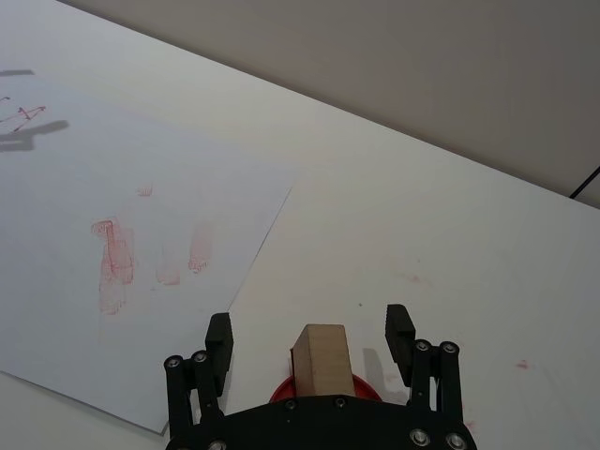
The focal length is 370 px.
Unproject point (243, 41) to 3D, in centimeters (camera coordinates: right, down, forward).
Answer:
(-6.5, -20.2, 40.3)

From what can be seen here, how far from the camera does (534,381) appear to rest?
0.233 m

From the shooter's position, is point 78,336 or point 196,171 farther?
point 196,171

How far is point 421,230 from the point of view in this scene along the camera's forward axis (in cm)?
29.2

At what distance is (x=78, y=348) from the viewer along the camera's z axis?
0.630ft

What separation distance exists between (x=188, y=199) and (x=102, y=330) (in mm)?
103

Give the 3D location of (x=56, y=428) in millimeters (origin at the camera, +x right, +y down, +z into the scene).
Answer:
(-115, 96, 171)

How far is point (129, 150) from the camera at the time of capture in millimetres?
278

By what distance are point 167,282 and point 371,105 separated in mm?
297

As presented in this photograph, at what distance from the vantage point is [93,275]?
215 millimetres

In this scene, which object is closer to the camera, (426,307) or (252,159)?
(426,307)

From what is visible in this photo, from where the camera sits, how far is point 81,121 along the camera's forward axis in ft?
0.941

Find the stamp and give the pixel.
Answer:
[322,361]

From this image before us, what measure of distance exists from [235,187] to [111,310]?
0.120 metres

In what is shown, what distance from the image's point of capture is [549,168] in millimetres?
398

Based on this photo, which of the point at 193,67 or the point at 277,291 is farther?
the point at 193,67

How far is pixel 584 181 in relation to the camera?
15.62 inches
